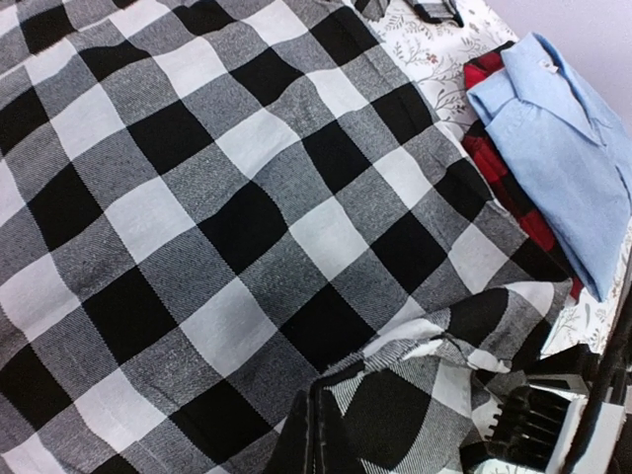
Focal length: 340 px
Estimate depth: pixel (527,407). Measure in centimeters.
Roughly 10.3 cm from the viewpoint.

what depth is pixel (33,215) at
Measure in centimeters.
Roughly 14.4 cm from the viewpoint.

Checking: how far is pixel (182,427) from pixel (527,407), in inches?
Approximately 6.3 in.

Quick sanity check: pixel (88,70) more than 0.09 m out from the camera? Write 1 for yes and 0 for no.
1

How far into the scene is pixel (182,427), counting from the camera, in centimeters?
About 14.3 cm from the camera.

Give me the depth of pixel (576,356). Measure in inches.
That's 6.0 in.

